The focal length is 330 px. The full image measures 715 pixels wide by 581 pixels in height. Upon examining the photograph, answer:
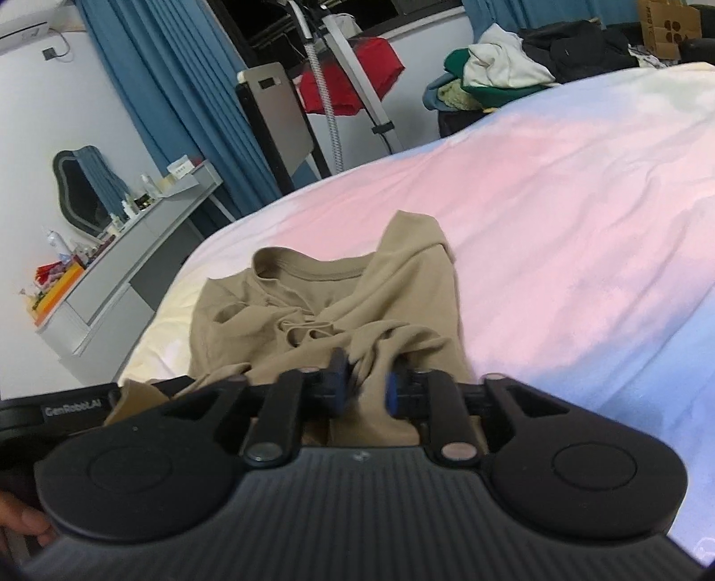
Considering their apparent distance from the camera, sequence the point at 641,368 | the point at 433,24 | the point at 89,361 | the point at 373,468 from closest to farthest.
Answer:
the point at 373,468
the point at 641,368
the point at 89,361
the point at 433,24

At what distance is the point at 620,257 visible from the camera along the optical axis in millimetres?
172

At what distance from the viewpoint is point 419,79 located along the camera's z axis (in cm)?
128.6

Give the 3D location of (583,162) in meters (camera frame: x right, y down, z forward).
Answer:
(0.206, -0.110, 0.249)

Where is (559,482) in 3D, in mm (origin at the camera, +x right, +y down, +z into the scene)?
(36, 38, 45)

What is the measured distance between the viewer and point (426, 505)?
0.046 metres

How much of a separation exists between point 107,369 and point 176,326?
87.4 centimetres

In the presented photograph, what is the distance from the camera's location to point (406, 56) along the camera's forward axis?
1.233 meters

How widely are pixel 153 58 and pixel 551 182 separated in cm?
213.5

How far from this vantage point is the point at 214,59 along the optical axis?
4.380ft

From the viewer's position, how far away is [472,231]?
26.1 cm

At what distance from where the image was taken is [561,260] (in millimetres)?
196

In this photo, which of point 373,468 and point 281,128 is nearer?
point 373,468

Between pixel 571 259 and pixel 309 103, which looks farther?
pixel 309 103

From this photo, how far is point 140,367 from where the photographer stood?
0.345 metres

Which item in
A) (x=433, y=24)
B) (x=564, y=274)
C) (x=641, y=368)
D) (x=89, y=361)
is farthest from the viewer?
(x=433, y=24)

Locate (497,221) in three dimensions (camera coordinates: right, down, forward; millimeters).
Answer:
(109, -48, 255)

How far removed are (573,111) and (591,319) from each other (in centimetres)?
29.6

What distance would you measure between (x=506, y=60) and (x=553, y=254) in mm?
885

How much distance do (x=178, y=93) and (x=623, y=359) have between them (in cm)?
212.8

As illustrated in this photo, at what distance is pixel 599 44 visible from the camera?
0.617 metres

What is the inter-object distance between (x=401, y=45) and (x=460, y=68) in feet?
1.251

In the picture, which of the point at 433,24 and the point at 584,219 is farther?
the point at 433,24
